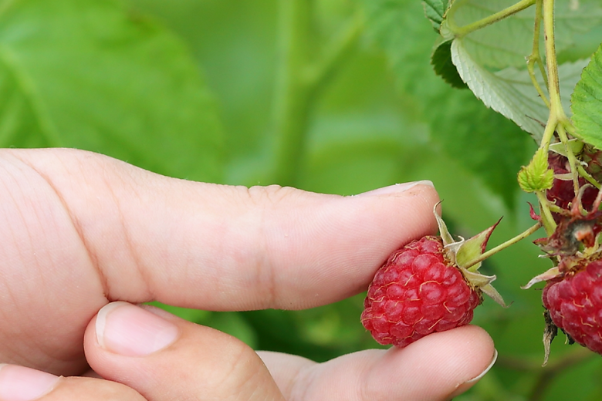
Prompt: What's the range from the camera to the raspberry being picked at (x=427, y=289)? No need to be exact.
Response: 0.18 m.

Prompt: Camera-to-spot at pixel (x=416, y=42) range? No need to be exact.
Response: 0.22 m.

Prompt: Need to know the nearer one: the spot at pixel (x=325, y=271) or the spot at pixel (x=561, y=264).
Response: The spot at pixel (x=561, y=264).

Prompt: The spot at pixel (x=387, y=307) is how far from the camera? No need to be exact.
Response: 0.19 m.

